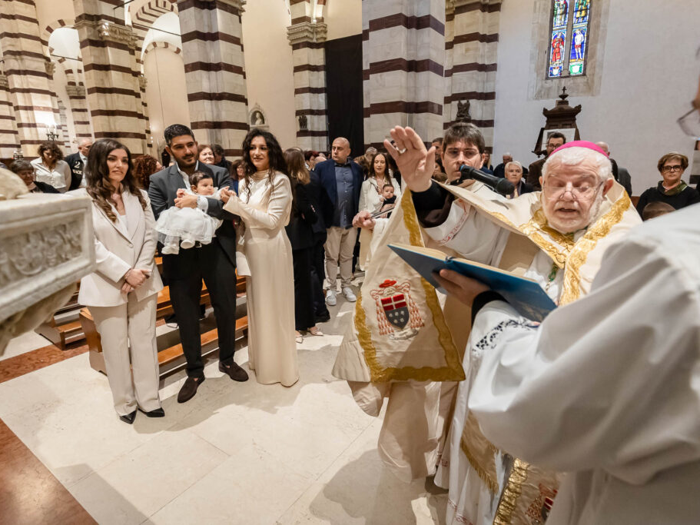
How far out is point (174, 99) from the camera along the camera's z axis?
600 inches

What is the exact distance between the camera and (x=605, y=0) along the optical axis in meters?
8.59

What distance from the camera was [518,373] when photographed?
0.66 m

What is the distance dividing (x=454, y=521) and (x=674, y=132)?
985 cm

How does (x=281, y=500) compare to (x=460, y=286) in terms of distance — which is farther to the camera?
(x=281, y=500)

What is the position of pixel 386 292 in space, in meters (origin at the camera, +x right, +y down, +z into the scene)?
(0.17, 0.14, 1.83)

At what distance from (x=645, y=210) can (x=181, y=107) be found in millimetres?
15879

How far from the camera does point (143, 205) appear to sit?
268 cm

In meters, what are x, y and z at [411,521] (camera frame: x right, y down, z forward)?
(0.31, 1.31, 1.98)

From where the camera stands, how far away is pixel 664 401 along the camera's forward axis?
19.3 inches

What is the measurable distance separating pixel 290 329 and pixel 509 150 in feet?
29.5

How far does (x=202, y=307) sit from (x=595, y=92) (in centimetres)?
964

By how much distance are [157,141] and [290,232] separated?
14.8 m

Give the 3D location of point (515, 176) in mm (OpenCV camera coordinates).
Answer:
(2243, -1166, 5306)

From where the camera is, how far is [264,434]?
2.61 m

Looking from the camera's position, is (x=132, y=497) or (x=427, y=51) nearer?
(x=132, y=497)

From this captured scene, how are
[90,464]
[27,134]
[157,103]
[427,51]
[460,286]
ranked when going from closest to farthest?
[460,286] < [90,464] < [427,51] < [27,134] < [157,103]

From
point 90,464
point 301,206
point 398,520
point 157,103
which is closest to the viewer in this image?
point 398,520

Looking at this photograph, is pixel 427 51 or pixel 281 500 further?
pixel 427 51

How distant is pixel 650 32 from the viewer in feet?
27.0

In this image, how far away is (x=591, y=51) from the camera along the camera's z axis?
889cm

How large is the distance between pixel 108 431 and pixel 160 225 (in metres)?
1.45

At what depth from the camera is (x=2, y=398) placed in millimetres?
2967
